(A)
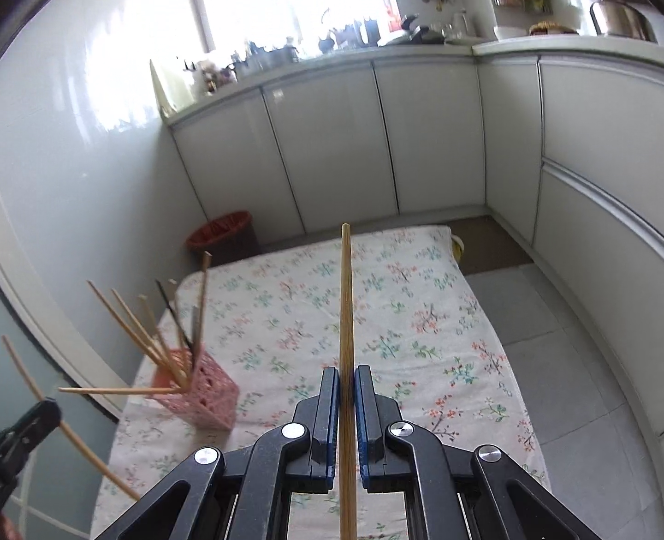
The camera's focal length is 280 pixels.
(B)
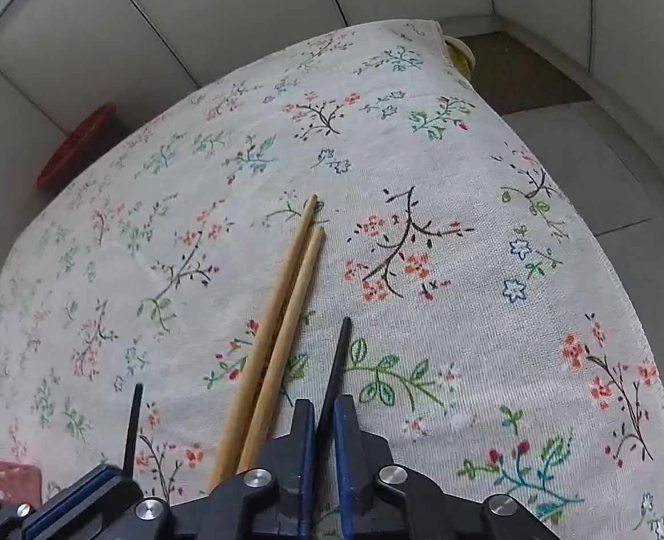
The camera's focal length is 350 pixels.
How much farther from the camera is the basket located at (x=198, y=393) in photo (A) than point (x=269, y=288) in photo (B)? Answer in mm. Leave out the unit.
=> 115
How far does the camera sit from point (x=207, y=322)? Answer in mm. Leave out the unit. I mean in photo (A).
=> 496
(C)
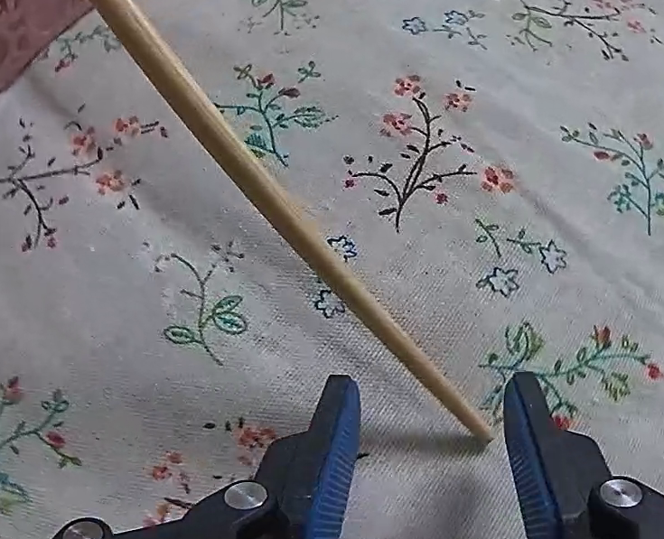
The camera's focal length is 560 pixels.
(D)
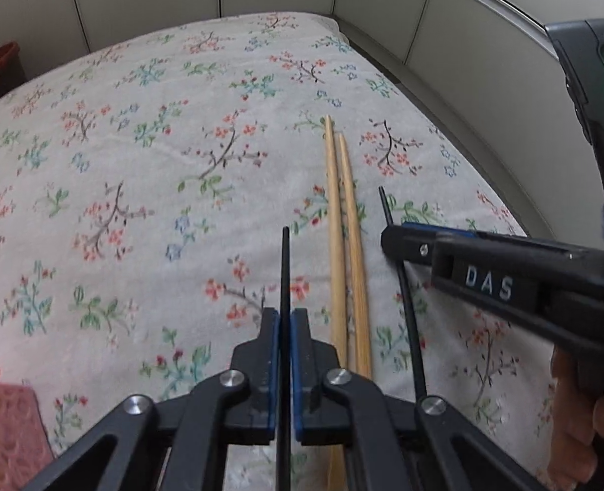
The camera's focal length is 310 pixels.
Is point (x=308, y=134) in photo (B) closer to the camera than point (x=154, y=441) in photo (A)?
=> yep
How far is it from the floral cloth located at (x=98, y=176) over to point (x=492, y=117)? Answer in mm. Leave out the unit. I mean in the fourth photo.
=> 734
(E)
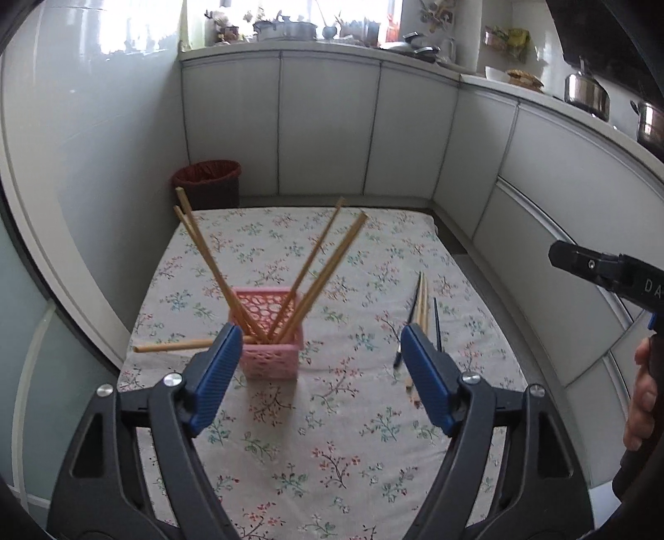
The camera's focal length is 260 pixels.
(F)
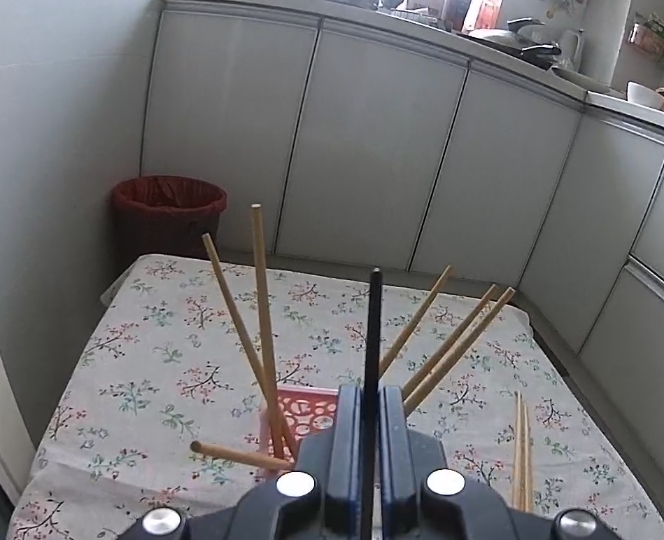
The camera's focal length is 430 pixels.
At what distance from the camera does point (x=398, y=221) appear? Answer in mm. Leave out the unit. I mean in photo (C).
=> 152
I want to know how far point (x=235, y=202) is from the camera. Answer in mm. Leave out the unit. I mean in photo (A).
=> 1111
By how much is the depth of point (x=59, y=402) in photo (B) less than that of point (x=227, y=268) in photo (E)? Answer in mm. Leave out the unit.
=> 251
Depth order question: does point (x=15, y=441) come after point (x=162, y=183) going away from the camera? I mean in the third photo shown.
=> nope
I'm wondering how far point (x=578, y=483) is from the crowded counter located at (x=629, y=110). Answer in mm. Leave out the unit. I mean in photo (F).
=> 969
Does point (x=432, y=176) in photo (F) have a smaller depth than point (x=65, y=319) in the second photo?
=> nope
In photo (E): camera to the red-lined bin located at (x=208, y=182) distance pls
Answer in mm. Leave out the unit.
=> 739
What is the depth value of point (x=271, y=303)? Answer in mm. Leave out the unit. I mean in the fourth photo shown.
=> 154
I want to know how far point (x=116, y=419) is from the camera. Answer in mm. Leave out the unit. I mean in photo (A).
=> 373
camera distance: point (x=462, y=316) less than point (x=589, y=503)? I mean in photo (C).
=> nope
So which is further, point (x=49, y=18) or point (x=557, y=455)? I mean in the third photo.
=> point (x=49, y=18)
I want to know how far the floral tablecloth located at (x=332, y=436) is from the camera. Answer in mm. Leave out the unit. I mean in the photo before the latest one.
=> 242
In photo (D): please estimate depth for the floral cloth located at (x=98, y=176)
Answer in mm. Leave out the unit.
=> 172
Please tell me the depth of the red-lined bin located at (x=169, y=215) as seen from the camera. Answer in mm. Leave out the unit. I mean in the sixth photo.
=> 798
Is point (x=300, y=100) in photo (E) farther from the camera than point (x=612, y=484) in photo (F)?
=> yep
